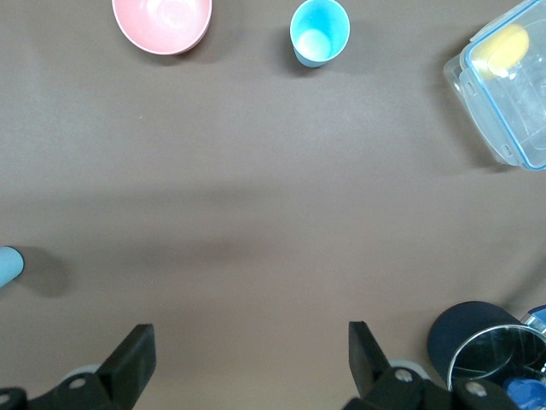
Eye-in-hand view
depth from camera for pixel x=179, y=190
Answer in inches. Tell me briefly.
It's roughly 21.3 inches from the lens.
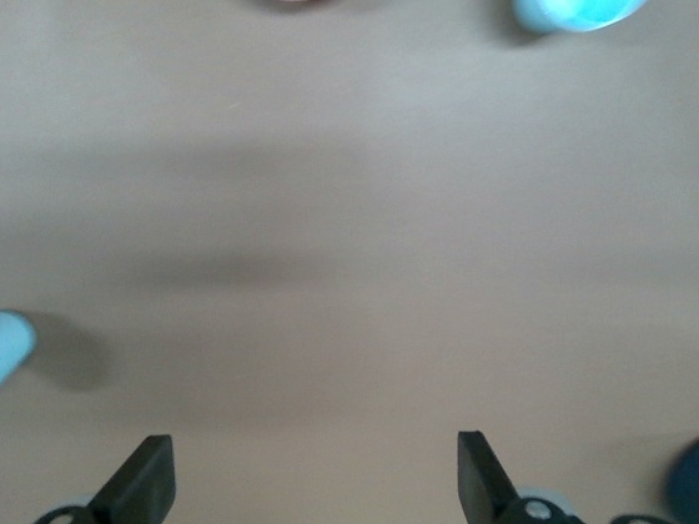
depth from camera for pixel x=566, y=19
Answer in inches. Tell me briefly.
It's roughly 14.3 inches from the lens.
